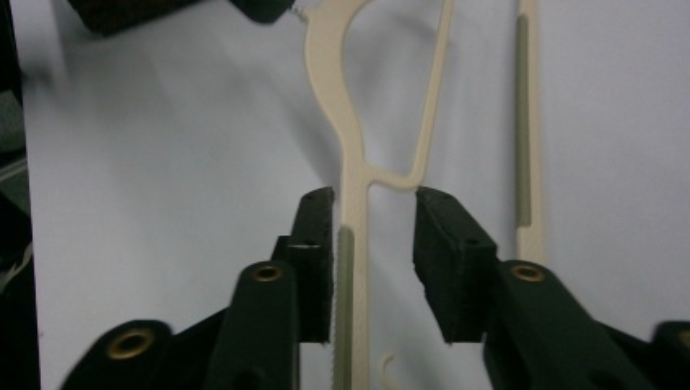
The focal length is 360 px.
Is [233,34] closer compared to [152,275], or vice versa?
[152,275]

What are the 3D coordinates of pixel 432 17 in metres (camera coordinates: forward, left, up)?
(0.245, -0.061, 0.124)

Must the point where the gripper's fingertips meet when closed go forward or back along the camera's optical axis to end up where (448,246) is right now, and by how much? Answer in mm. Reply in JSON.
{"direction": "back", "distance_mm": 36}

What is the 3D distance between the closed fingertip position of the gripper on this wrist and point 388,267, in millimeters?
52

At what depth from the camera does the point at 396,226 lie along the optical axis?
6.53 inches

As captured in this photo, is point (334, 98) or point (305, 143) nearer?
point (334, 98)

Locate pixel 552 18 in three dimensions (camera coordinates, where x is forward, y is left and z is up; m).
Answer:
(0.229, -0.136, 0.115)

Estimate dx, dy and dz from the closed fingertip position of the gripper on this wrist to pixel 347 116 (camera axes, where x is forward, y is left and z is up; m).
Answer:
(0.039, 0.007, 0.040)

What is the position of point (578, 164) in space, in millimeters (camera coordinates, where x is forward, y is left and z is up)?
(170, -114, 15)

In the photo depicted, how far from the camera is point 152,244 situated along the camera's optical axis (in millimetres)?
178

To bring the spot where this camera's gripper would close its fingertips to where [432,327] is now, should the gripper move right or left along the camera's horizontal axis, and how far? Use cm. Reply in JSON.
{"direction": "right", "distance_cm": 2.6}

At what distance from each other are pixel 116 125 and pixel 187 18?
116 mm

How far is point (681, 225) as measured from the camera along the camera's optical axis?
0.149m

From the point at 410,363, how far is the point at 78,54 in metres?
0.329

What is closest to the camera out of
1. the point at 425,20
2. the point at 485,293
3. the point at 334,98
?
the point at 485,293

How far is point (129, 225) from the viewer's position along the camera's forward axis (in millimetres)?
186

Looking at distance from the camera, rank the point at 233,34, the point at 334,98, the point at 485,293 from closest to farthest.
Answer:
the point at 485,293
the point at 334,98
the point at 233,34

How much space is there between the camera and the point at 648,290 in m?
0.137

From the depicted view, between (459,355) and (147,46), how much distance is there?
0.299 m

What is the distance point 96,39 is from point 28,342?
0.764 ft

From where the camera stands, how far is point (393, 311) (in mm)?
146

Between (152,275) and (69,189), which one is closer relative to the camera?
(152,275)

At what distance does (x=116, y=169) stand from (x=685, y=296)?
0.281m

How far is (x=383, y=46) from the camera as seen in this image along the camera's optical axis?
235mm

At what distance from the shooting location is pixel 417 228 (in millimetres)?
99

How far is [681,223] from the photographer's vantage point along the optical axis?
0.149 m

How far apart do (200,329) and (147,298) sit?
11.9 centimetres
